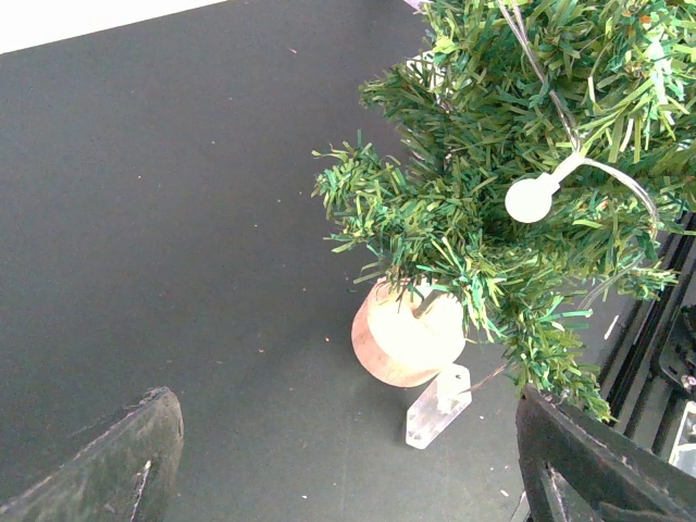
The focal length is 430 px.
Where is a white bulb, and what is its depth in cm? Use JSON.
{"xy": [530, 196], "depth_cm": 15.1}
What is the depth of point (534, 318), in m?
0.18
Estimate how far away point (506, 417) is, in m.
0.40
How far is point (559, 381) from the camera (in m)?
0.19
